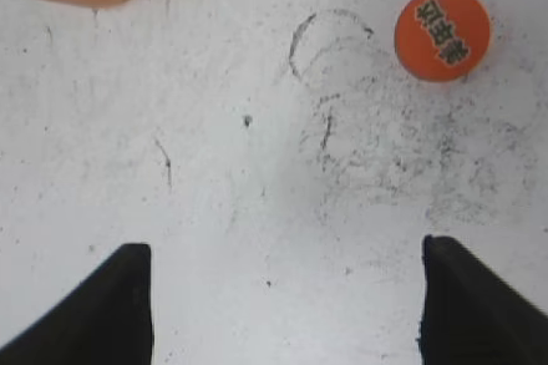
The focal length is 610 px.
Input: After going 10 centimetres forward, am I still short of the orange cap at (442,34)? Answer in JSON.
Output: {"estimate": false}
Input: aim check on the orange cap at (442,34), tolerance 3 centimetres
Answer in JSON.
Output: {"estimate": false}
